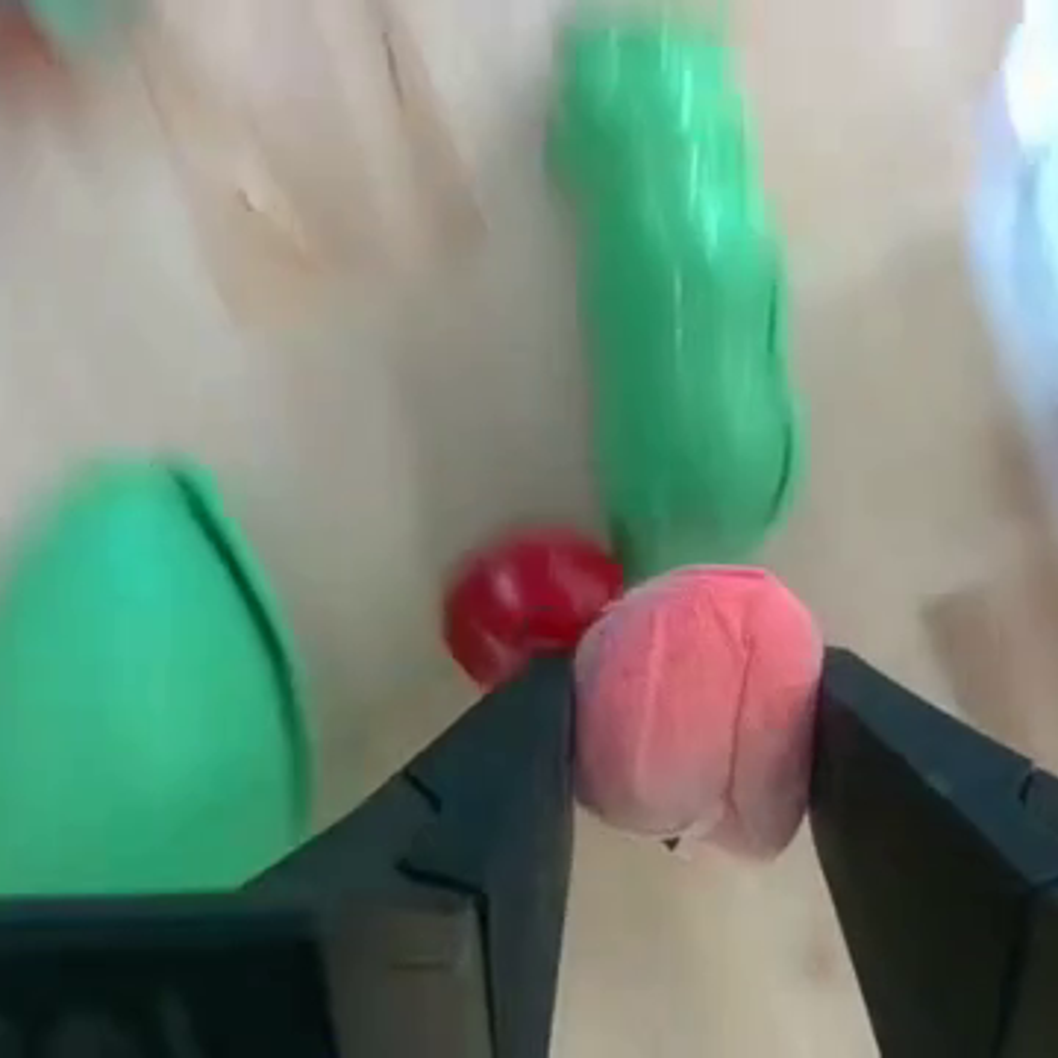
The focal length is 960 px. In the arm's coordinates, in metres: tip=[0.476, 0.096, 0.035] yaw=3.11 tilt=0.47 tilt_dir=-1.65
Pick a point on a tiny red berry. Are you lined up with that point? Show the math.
Tiny red berry: pixel (530, 601)
Spot straight below the gripper: (713, 693)
Gap right in the image ≈ -0.023 m
Gap up in the image ≈ 0.011 m
Image right, in the arm's axes = (cos(yaw), sin(yaw)) = (cos(3.11), sin(3.11)) = (-1.000, 0.032)
Image up, in the arm's axes = (-sin(yaw), cos(yaw)) = (-0.032, -1.000)
Move = gap right · image right + gap up · image up = -0.023 · (-1.000, 0.032) + 0.011 · (-0.032, -1.000) = (0.023, -0.012) m
Goal = tip + move = (0.476, 0.096) + (0.023, -0.012) = (0.499, 0.084) m
Distance to move = √(0.023² + (-0.012)²) = 0.026 m
Lined up (within 0.02 m)? 0.026 ≥ 0.02, so no
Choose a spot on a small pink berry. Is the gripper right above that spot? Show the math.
Small pink berry: pixel (689, 706)
Spot straight below the gripper: (713, 693)
Gap right in the image ≈ -0.005 m
Gap up in the image ≈ 0.000 m
Image right, in the arm's axes = (cos(yaw), sin(yaw)) = (cos(3.11), sin(3.11)) = (-1.000, 0.032)
Image up, in the arm's axes = (-sin(yaw), cos(yaw)) = (-0.032, -1.000)
Move = gap right · image right + gap up · image up = -0.005 · (-1.000, 0.032) + 0.000 · (-0.032, -1.000) = (0.005, 0.000) m
Goal = tip + move = (0.476, 0.096) + (0.005, 0.000) = (0.481, 0.096) m
Distance to move = √(0.005² + 0.000²) = 0.005 m
Lined up (within 0.02 m)? 0.005 < 0.02, so yes
